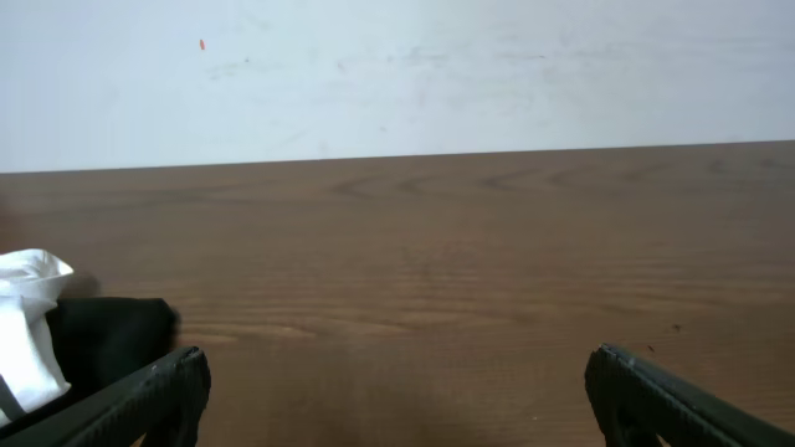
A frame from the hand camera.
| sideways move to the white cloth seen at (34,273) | 27.6 centimeters to the left |
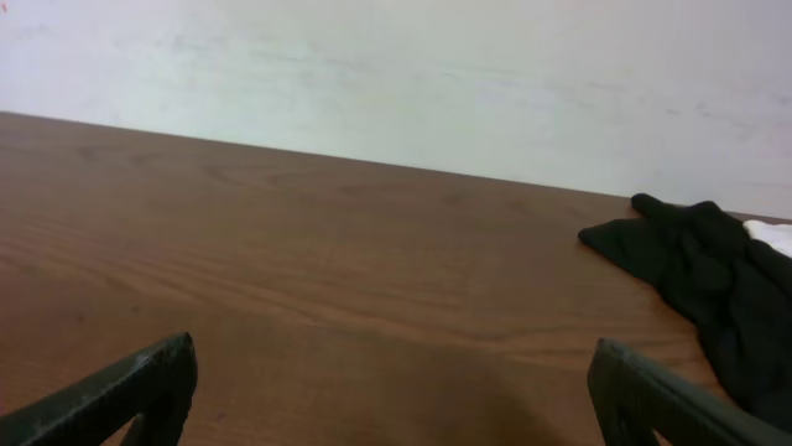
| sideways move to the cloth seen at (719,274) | 31.2 centimeters to the right |
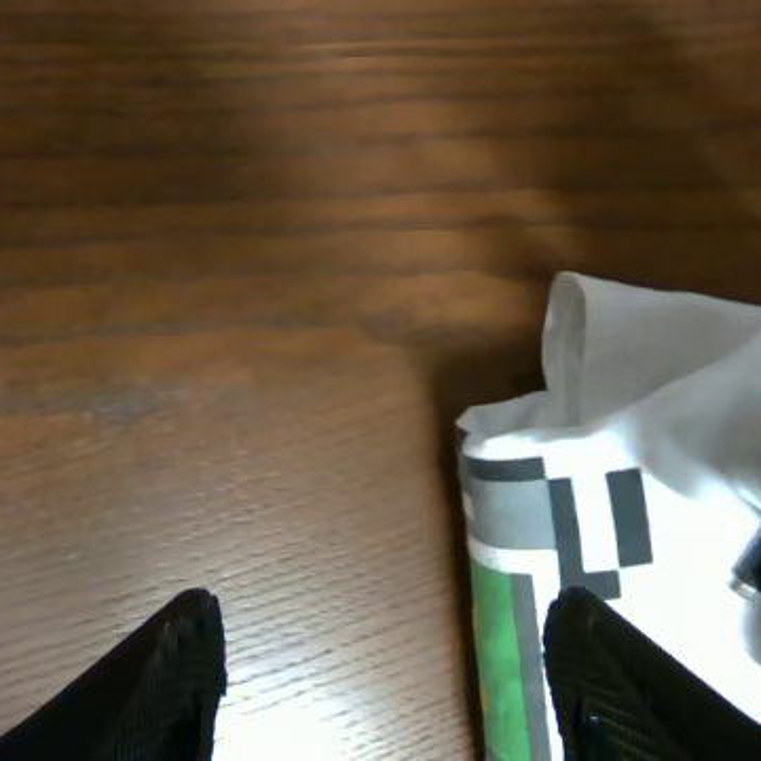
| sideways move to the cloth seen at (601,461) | 5.5 centimeters to the right |
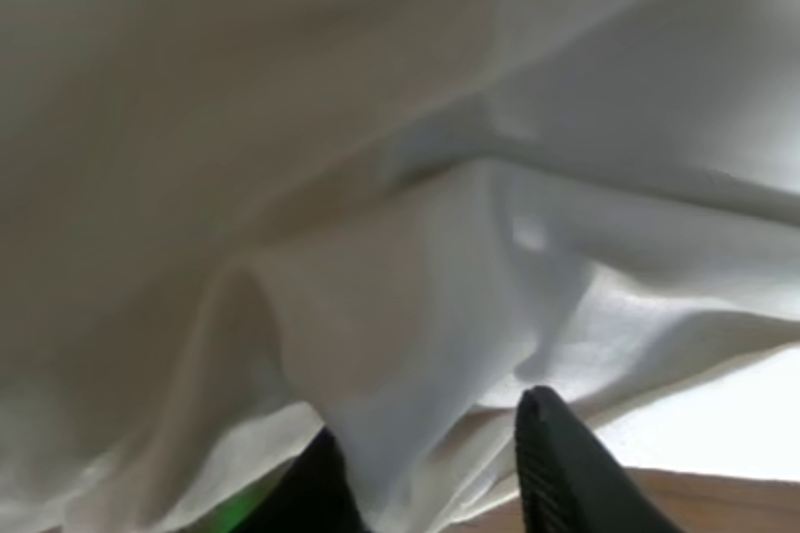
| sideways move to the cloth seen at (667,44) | 3.3 centimeters to the right |
